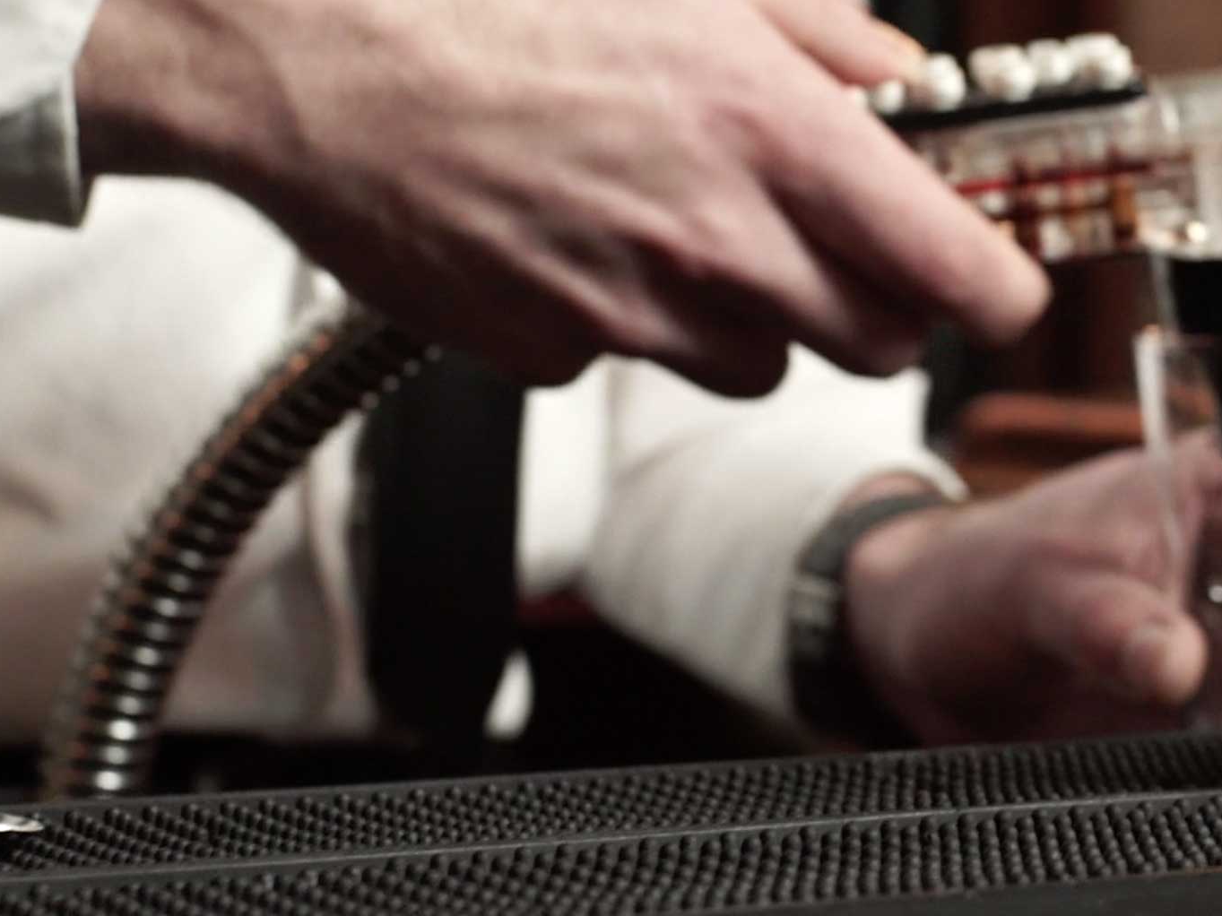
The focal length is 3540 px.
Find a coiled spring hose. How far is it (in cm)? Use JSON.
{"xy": [206, 547], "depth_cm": 74.0}
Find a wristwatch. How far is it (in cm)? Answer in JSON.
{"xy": [829, 631], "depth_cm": 96.3}
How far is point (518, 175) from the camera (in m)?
0.707
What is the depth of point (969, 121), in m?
0.711
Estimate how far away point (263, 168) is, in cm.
69.1
